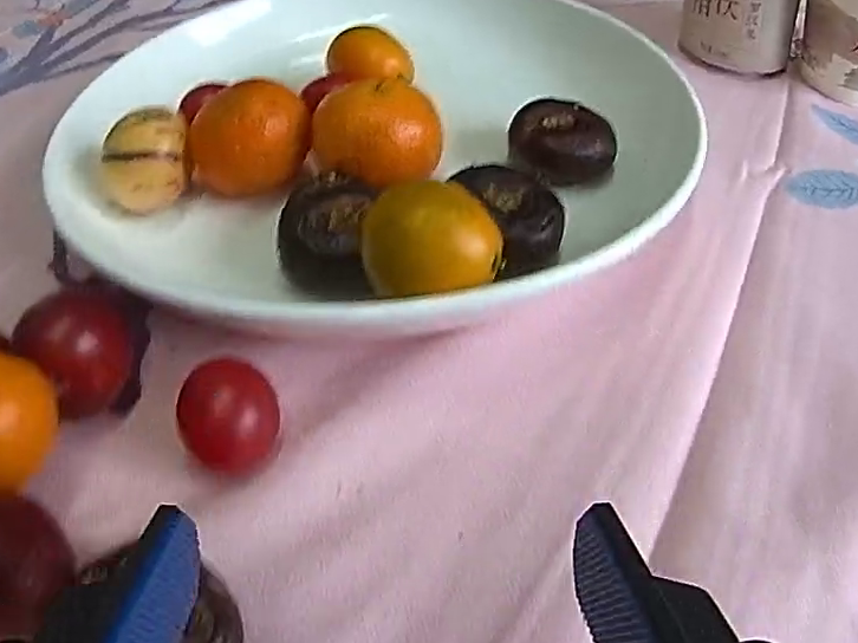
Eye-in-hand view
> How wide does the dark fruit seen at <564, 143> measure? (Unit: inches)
1.6in
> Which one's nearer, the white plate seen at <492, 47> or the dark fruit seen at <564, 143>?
the dark fruit
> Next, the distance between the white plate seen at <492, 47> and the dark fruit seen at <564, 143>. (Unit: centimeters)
11.1cm
